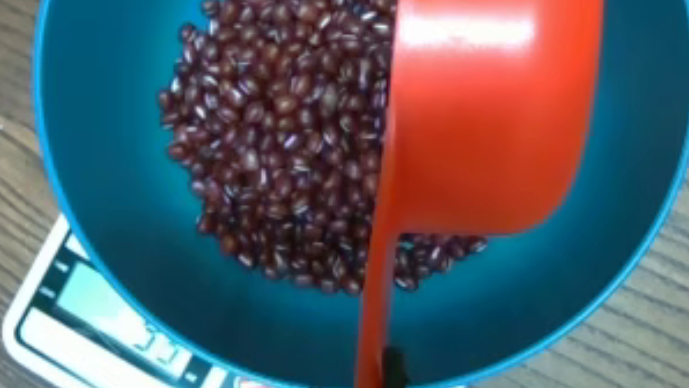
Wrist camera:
the spot at pixel [100, 153] z distance from camera: 21 centimeters
line length the spot at pixel [505, 324] to the spot at pixel [317, 271]: 6 centimeters
depth reading for the spot at pixel [354, 317]: 23 centimeters
nearer item, the spot at pixel [280, 40] vs the spot at pixel [505, 324]: the spot at pixel [505, 324]
